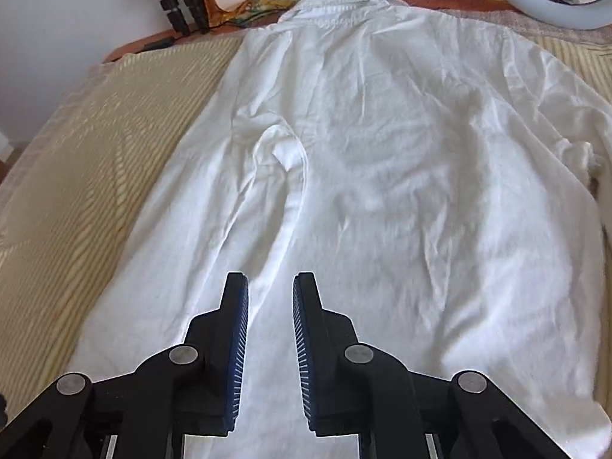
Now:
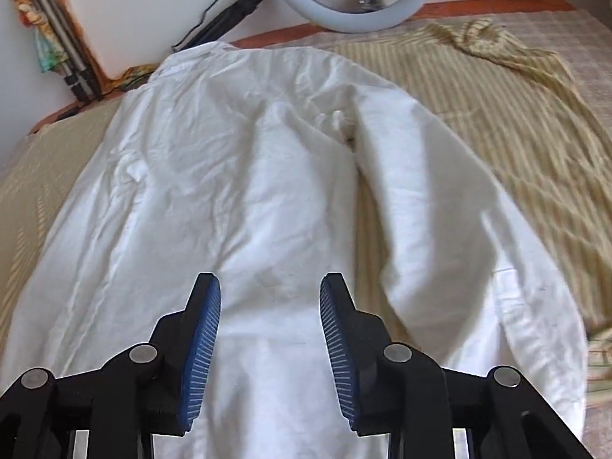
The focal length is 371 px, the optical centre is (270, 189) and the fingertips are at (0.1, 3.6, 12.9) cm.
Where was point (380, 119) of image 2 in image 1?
out of view
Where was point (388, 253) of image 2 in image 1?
out of view
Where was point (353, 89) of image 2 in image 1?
[601, 117]
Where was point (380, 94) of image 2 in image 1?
out of view
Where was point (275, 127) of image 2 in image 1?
[498, 136]
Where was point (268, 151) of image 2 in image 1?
[500, 176]
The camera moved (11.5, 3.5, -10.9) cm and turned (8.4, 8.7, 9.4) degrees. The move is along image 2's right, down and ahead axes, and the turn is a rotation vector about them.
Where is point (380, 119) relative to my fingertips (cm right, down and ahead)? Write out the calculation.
In image 1: out of view, so can't triangulate
Depth ≈ 29.1 cm
Right of the camera ≈ 9.1 cm
Down from the camera ≈ -5.7 cm
From the fingertips = (right, down, depth) - fingertips = (9.1, -5.7, 29.1) - (0.1, 3.6, 12.9) = (9.0, -9.3, 16.2) cm
If I closed now, would that point be between the fingertips? no
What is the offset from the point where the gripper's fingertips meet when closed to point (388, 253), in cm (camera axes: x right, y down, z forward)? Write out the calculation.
In image 1: out of view, so can't triangulate
Depth ≈ 21.9 cm
Right of the camera ≈ 7.3 cm
Down from the camera ≈ 4.0 cm
From the fingertips = (right, down, depth) - fingertips = (7.3, 4.0, 21.9) - (0.1, 3.6, 12.9) = (7.2, 0.4, 9.0) cm
If I closed now, would that point be between the fingertips? no
